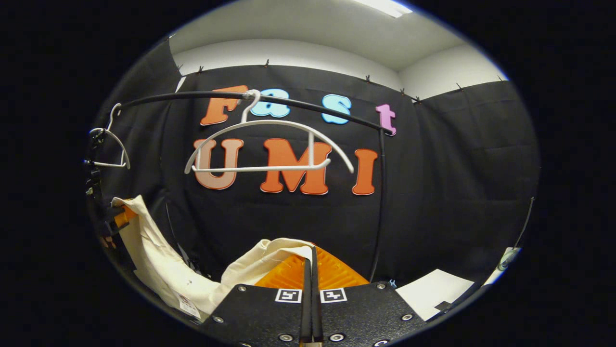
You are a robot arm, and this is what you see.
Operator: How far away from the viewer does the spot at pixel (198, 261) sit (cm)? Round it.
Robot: 72
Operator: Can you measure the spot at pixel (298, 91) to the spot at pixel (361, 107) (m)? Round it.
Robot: 0.47
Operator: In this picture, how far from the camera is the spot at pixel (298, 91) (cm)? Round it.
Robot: 89
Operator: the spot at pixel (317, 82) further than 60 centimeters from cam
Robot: Yep
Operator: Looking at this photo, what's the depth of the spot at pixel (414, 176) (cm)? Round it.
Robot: 107
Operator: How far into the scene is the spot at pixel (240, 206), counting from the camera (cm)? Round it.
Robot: 81
